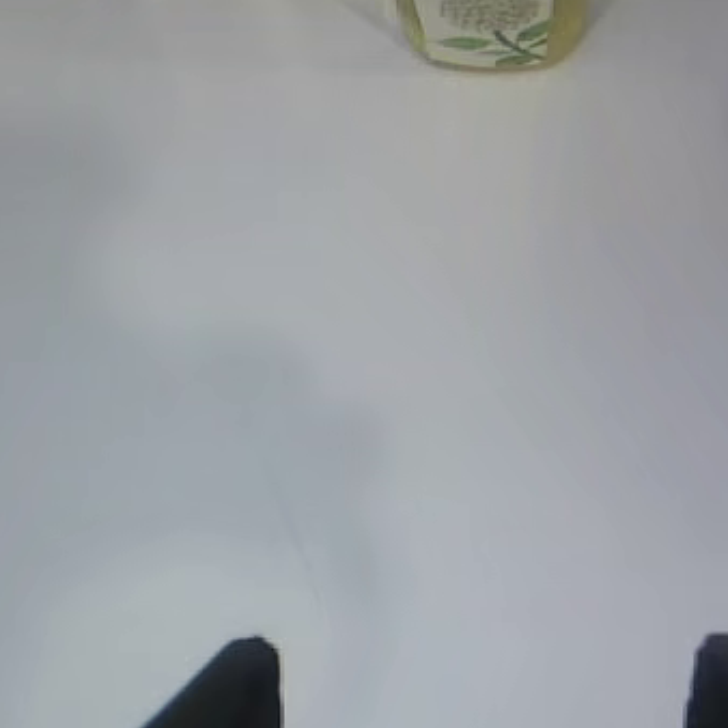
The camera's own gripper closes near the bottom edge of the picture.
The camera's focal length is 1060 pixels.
Within 0.036 m, is the end effector aimed at the bottle at <477, 7>? Return JSON. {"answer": false}
How far ahead of your fingertips is the bottle at <477, 7>, counting only the way the gripper faces in m? Return JSON. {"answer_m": 0.224}
